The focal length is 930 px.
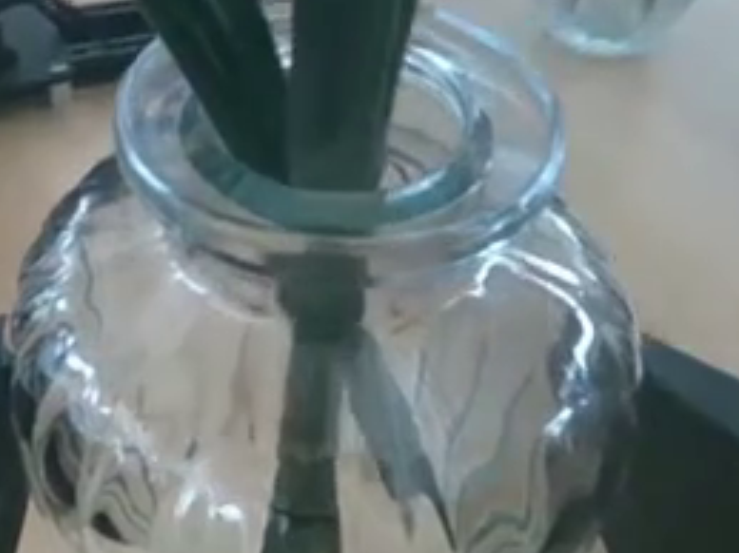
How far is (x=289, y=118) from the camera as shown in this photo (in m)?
0.07

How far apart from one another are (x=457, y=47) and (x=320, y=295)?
32 millimetres

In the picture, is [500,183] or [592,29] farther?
[592,29]

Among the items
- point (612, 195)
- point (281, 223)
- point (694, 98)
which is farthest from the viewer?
point (694, 98)

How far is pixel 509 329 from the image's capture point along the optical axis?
0.08 metres

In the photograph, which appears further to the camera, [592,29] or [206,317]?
[592,29]

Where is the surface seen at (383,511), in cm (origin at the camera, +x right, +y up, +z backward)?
(0.1, -1.9, -7.8)

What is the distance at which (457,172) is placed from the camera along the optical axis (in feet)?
0.27

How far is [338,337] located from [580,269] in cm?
2.7

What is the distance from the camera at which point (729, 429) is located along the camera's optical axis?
0.08 metres

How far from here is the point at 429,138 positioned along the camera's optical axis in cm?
8.4

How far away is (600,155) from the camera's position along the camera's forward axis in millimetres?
288

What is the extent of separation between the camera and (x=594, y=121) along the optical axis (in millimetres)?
302

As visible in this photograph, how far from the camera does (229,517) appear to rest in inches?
3.00

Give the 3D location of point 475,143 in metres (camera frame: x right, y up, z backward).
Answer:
(0.009, 0.012, -0.084)

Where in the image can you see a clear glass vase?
[323, 391]
